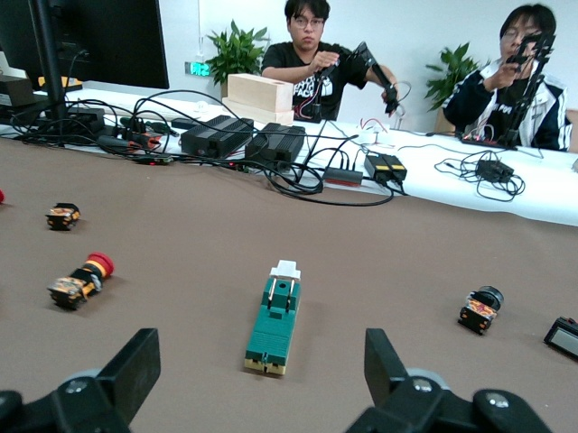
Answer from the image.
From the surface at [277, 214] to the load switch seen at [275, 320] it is 312 mm.
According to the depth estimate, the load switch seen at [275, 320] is 400 mm from the camera.
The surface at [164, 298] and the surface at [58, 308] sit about 125 mm from each other.
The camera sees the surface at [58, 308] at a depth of 428 mm.
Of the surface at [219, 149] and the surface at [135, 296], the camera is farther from the surface at [219, 149].
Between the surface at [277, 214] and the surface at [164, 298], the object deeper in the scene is the surface at [277, 214].
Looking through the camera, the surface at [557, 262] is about 624 mm away.
